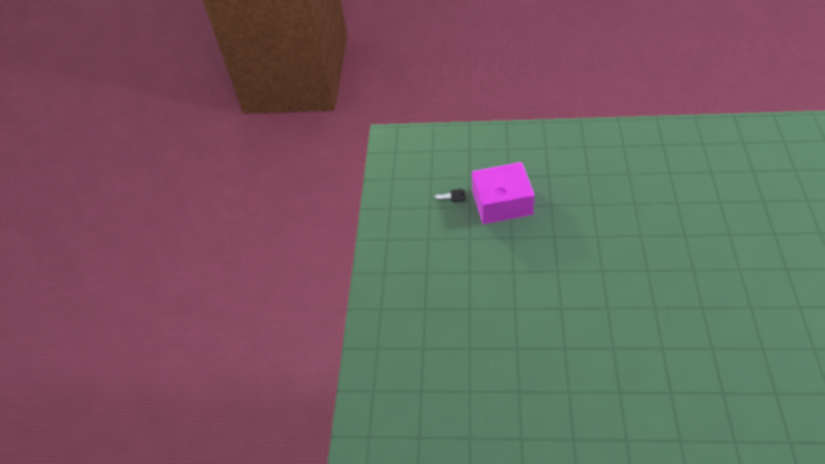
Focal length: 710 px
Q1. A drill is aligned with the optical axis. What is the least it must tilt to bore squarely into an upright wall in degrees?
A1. 51

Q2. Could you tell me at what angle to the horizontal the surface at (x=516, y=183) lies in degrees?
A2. 0

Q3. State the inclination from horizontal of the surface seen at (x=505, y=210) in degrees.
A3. 90

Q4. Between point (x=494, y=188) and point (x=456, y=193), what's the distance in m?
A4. 0.066

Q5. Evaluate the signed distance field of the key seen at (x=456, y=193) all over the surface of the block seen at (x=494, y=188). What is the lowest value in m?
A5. 0.010

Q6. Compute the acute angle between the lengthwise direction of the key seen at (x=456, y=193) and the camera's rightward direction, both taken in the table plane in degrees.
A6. 0

